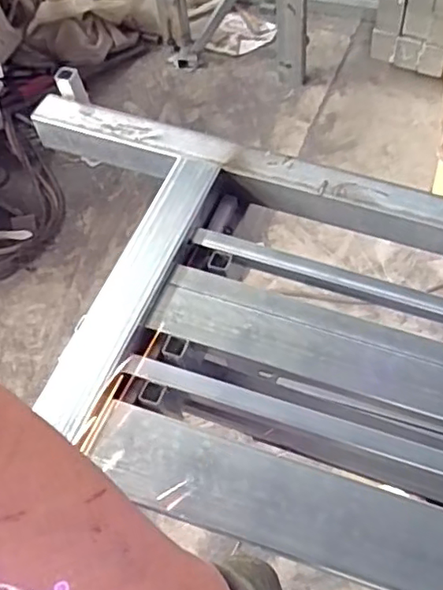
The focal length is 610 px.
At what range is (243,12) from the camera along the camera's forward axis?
226.1 centimetres

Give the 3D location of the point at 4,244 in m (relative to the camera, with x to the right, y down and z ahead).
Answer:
(-0.567, -0.126, 1.718)

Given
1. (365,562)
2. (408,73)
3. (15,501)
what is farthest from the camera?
(408,73)

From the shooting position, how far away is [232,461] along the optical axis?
1.698 ft

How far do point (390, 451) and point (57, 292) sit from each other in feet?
4.22

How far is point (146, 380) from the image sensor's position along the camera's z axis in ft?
1.90

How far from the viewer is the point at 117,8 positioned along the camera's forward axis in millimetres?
2179

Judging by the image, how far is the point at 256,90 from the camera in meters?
2.04

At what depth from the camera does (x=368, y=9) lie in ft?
7.08

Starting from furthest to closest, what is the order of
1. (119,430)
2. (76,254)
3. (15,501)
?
(76,254), (119,430), (15,501)

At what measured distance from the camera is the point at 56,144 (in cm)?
78.5

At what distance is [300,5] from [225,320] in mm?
1511

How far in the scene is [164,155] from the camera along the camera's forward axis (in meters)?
0.72

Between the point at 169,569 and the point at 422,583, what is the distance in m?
0.24

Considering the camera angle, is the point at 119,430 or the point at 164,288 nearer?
the point at 119,430

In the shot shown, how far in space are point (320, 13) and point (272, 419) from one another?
197.9 cm

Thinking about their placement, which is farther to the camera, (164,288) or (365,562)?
(164,288)

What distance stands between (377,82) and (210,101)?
0.55 metres

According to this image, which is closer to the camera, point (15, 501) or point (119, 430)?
point (15, 501)

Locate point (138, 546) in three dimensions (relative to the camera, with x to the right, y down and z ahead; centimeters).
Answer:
(-4.2, 12.8, 30.7)

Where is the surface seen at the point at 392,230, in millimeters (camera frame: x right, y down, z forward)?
(186, -69, 650)

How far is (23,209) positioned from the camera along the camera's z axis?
1.86m

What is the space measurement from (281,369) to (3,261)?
1.31 metres
